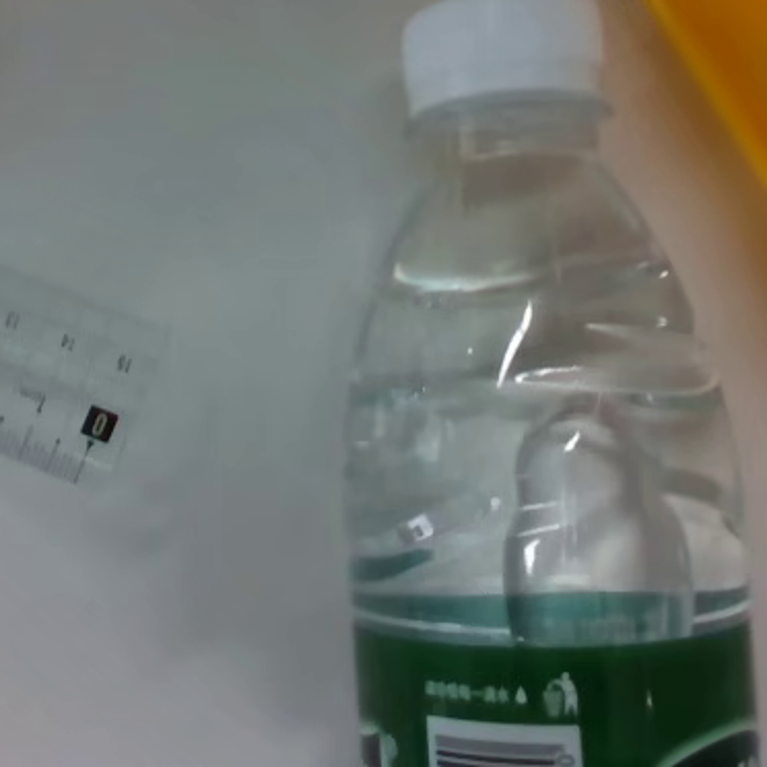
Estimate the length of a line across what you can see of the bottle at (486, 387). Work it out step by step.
Real size: about 5.8 cm
Endpoints: (346, 398), (710, 372)
Size in the image = sqrt((710 - 346)^2 + (398 - 372)^2) = 365 px
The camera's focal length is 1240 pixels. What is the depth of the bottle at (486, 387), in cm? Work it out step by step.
Distance = focal length * real size / size in the image = 1240 * 5.8 / 365 = 19.7 cm
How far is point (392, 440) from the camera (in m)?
0.192
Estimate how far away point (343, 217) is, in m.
0.228
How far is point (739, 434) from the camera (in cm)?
23.0
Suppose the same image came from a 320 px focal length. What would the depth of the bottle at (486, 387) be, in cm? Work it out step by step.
Distance = focal length * real size / size in the image = 320 * 5.8 / 365 = 5.1 cm
